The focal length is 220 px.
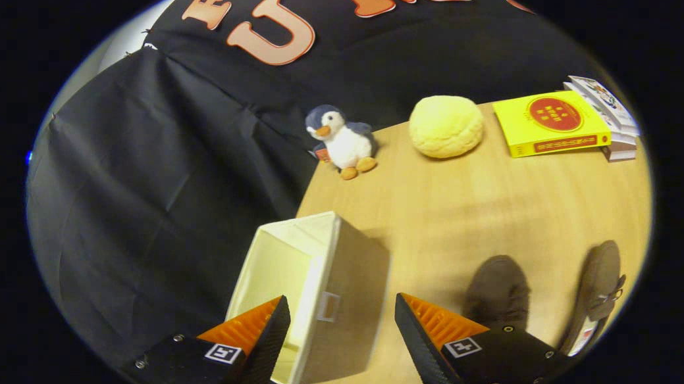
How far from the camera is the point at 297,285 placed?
367mm

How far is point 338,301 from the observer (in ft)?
0.75

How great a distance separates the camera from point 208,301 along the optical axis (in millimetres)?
604

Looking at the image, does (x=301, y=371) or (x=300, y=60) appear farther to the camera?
(x=300, y=60)

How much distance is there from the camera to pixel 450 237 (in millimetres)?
325

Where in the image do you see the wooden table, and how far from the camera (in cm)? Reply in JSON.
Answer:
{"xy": [504, 208], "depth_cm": 28.7}

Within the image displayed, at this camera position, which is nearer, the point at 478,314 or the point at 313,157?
the point at 478,314

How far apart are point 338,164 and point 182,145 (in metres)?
0.69

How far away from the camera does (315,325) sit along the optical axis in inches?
7.35

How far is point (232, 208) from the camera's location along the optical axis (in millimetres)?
817

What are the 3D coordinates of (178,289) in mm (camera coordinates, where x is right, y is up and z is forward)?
(-613, -398, 551)

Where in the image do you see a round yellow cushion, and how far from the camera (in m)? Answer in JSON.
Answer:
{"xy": [447, 125], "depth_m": 0.359}

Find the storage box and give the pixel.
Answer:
[313, 294]

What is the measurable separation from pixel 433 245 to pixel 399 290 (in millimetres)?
105

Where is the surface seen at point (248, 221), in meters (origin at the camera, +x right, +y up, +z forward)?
(-0.398, -0.136, 0.851)

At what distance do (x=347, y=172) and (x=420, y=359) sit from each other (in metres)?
0.54

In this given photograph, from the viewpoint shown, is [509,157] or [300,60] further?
[300,60]

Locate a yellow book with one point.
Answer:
[554, 123]

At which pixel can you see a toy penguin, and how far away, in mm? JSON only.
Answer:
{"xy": [340, 141], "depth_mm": 540}

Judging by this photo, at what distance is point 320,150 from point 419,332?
57.1cm

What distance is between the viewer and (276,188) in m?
0.97

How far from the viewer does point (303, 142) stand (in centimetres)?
99.9
